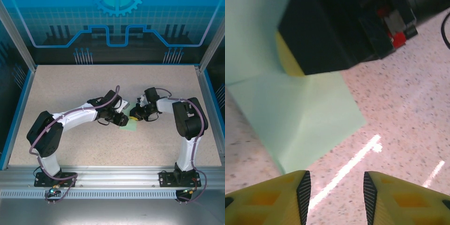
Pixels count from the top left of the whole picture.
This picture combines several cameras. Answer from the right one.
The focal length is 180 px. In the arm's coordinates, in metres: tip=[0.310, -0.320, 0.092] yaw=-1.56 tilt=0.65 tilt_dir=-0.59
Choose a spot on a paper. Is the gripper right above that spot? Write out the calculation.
Paper: pixel (301, 117)
Going straight down, the gripper lands at: (303, 153)
Error right in the picture ~ -0.001 m
Error up in the picture ~ 0.033 m
Picture right, in the arm's axes = (cos(yaw), sin(yaw)) = (cos(-1.56), sin(-1.56)) = (0.011, -1.000)
Picture up, in the arm's axes = (-sin(yaw), cos(yaw)) = (1.000, 0.011)
Move = error right * picture right + error up * picture up = -0.001 * (0.011, -1.000) + 0.033 * (1.000, 0.011) = (0.033, 0.001) m
Target = tip + move = (0.310, -0.320) + (0.033, 0.001) = (0.343, -0.319) m
Length of the move = sqrt(0.033**2 + 0.001**2) = 0.033 m
Lined up (within 0.02 m)? 0.033 >= 0.02, so no
